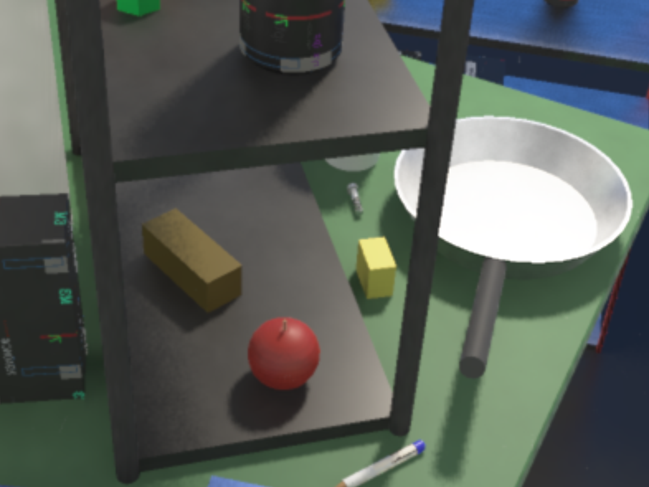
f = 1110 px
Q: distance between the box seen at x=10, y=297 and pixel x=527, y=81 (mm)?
1533

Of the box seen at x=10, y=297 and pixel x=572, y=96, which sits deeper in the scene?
pixel x=572, y=96

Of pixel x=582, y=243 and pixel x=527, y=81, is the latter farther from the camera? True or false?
true

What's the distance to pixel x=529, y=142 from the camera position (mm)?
1212

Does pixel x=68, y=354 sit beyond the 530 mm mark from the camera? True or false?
true

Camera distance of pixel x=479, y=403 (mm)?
957

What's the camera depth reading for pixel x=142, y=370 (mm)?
944

